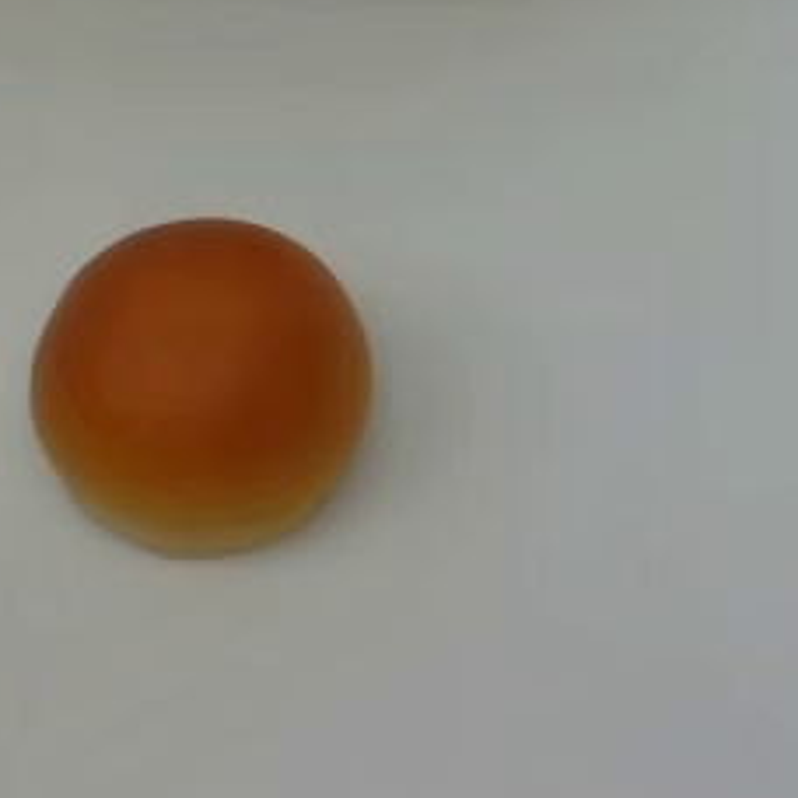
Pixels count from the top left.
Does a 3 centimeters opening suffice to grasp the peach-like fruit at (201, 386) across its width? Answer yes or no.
no
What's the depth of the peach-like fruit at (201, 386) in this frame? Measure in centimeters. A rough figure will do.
About 39 centimeters from the camera.
